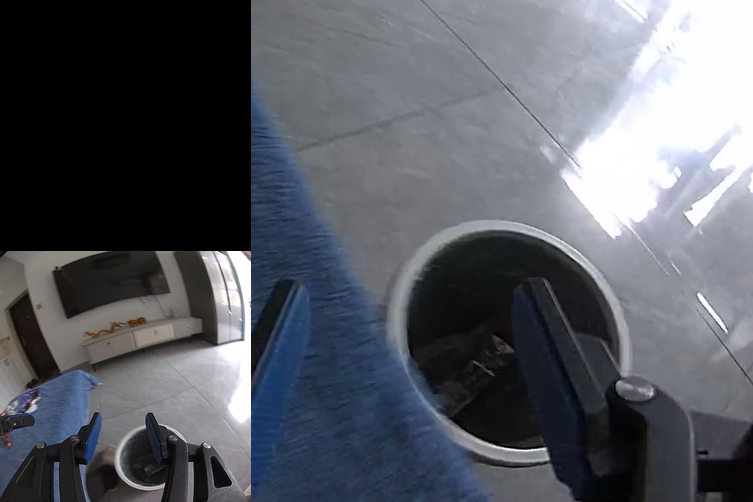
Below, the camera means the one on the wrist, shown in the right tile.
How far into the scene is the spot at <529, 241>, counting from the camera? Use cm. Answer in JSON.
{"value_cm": 56.2}
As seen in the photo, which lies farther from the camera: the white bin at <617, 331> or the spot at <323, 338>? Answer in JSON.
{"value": "white bin at <617, 331>"}
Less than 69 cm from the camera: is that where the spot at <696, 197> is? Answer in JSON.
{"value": false}
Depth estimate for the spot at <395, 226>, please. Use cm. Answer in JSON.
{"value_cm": 81.8}
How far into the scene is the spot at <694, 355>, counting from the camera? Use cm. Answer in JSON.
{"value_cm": 93.0}
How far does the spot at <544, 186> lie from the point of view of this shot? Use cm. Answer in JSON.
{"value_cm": 100.0}
